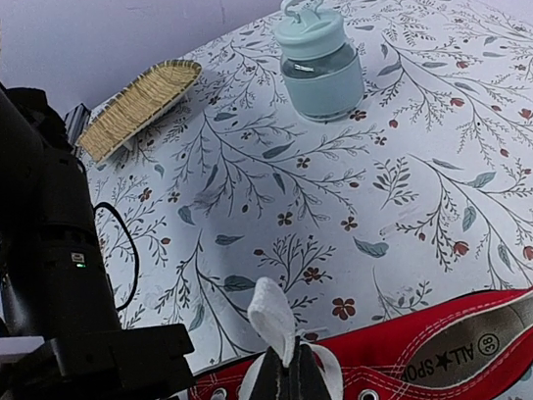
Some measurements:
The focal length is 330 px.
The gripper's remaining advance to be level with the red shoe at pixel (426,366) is 0.037 m.
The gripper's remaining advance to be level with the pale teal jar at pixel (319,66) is 0.247 m.
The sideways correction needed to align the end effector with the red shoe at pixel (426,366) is 0.078 m right.
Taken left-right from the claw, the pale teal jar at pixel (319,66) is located 0.031 m right.
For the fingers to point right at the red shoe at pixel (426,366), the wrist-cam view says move down.
